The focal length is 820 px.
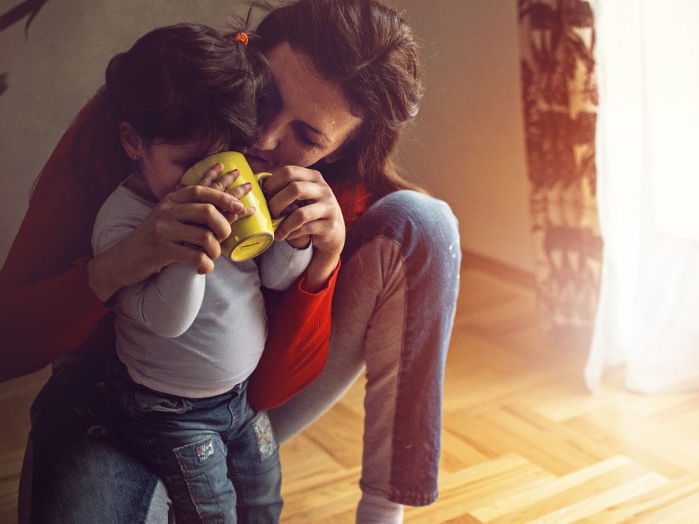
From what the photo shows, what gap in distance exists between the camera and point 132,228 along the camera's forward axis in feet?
2.44

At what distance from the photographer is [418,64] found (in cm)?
86

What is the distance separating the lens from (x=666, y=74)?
1.36 meters

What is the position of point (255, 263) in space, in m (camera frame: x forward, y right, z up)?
(0.82, -0.10, 0.00)

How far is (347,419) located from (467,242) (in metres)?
0.39

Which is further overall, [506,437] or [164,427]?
[506,437]

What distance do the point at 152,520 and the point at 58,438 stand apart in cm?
12

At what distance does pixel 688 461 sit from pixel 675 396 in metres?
0.22

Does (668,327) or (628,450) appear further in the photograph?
(668,327)

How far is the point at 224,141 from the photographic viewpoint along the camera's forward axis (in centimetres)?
72

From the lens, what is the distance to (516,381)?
149 centimetres

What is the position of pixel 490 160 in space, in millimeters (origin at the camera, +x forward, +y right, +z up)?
(1310, 224, 162)

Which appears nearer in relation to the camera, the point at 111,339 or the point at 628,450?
the point at 111,339

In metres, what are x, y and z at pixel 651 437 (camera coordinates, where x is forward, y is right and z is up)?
(1.30, 0.48, -0.28)

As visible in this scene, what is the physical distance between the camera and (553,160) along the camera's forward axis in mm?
1466

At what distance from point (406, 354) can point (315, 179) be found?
0.27 meters

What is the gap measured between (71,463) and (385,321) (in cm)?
36

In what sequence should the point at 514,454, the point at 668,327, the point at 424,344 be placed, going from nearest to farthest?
the point at 424,344 < the point at 514,454 < the point at 668,327

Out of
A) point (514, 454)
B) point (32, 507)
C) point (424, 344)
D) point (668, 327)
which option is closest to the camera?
point (32, 507)

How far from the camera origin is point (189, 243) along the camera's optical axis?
680 millimetres

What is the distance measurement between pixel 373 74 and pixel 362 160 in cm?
12

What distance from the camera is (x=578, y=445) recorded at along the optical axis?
128cm

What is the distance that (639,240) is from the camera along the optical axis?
58.6 inches
